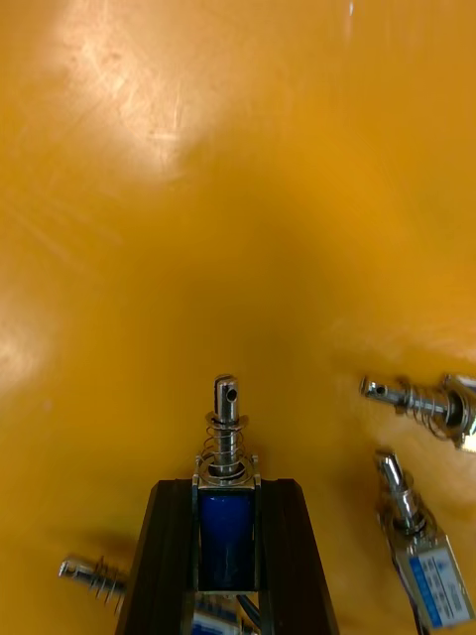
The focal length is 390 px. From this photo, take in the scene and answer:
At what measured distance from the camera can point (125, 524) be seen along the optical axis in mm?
111

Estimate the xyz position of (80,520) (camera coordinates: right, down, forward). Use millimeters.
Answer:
(-42, 61, 111)

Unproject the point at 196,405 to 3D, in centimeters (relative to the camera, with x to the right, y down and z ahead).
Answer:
(-0.8, 2.5, 10.0)

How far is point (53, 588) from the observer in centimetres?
11.8

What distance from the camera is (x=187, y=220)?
86 mm

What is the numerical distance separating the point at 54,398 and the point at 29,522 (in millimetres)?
42

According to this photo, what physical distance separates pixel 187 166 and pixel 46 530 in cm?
10.8

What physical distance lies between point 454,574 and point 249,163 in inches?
4.44

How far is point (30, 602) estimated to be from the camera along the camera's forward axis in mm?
119

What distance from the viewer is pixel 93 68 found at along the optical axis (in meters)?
0.08

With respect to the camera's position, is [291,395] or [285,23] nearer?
[285,23]

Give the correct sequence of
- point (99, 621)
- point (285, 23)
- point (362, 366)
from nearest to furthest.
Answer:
point (285, 23)
point (362, 366)
point (99, 621)

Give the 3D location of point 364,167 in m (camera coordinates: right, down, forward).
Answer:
(0.030, -0.031, 0.084)

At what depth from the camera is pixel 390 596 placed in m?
0.12

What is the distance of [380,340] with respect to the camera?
0.315 feet

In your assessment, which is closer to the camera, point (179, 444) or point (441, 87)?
point (441, 87)

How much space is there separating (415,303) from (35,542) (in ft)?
0.41

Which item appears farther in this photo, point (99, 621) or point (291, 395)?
point (99, 621)

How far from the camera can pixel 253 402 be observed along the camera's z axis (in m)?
0.10

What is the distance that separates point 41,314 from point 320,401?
0.237ft

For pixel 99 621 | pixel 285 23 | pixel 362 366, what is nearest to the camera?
pixel 285 23

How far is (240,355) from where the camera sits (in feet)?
0.32

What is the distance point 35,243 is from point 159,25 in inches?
2.03
